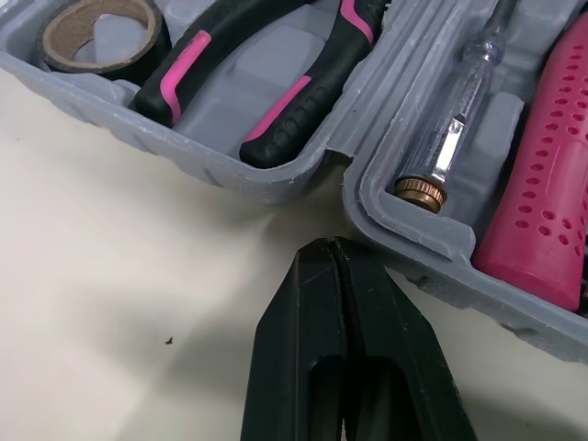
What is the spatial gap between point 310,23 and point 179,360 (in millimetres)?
114

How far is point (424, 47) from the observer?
10.9 cm

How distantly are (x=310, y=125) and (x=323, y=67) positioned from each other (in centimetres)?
2.1

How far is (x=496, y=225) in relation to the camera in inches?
3.44

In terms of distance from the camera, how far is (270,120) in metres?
0.100

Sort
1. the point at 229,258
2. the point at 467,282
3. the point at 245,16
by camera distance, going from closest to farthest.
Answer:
the point at 467,282 → the point at 229,258 → the point at 245,16

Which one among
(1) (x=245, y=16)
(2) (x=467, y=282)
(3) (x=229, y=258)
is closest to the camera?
(2) (x=467, y=282)

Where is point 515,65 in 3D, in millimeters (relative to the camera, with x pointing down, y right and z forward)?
(-48, 69, 111)

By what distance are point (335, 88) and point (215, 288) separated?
67 mm

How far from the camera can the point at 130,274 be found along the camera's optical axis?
0.098 meters

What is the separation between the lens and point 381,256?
0.088m

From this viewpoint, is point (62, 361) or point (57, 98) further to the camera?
point (57, 98)

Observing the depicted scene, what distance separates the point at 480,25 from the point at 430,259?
83 millimetres

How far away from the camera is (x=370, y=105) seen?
0.100 meters

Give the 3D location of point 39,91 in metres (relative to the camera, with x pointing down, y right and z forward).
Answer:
(-0.041, -0.083, 0.116)

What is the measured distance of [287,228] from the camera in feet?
0.332

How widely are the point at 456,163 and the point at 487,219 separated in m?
0.017

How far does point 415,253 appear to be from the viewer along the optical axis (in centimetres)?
8.1

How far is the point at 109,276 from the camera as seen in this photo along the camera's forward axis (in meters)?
0.098

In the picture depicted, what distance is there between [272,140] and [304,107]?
15 millimetres

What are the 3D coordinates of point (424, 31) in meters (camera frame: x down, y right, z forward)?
(-0.058, 0.040, 0.112)

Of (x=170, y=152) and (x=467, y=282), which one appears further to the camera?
(x=170, y=152)

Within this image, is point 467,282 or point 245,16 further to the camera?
point 245,16
